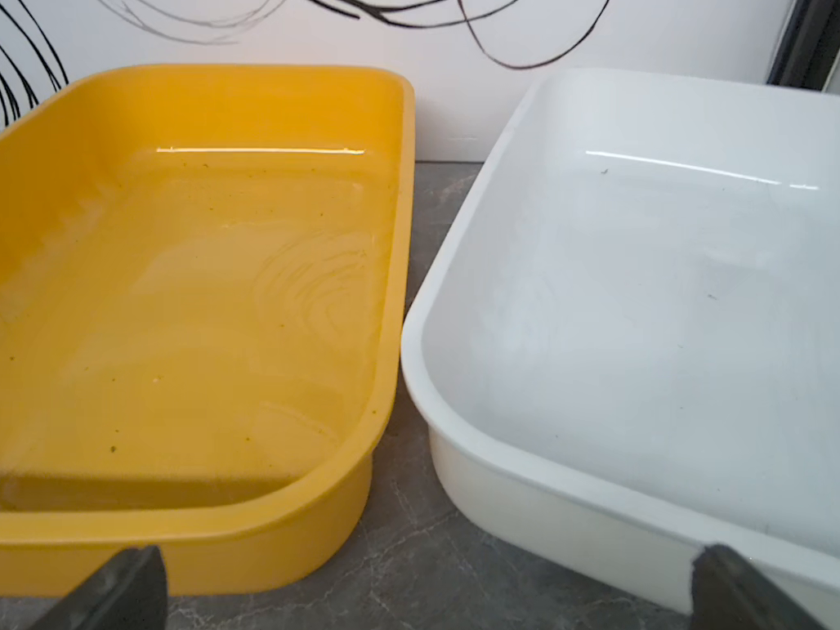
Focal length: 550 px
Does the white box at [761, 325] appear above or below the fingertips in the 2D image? Above
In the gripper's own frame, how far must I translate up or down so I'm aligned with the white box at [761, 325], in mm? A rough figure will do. Down: 83 mm
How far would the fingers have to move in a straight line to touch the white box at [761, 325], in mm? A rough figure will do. 290 mm
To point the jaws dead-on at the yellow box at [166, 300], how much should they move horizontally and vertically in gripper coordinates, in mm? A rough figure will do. Left: 155 mm and down: 75 mm
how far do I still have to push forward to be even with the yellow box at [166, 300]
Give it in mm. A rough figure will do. 214 mm
